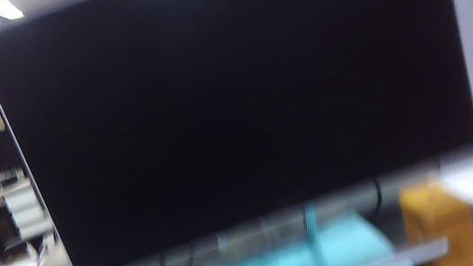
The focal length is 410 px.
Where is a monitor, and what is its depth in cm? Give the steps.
Position in the image: (224, 113)
Endpoints: (26, 160), (453, 12)
Apparent size = √((453 - 26)² + (160 - 12)²) = 452 px
Actual size ≈ 51.7 cm
Distance = focal length · actual size / apparent size = 410 · 51.7 / 452 = 46.9 cm
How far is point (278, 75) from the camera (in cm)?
46.8
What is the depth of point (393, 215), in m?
0.672
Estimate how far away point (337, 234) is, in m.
0.593
